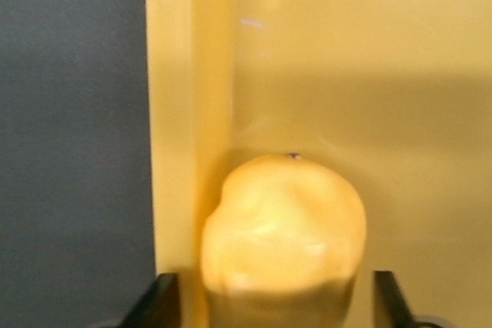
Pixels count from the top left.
**Is the potato at a distance of less than 1.8 cm from the tips of the gripper fingers?**
No.

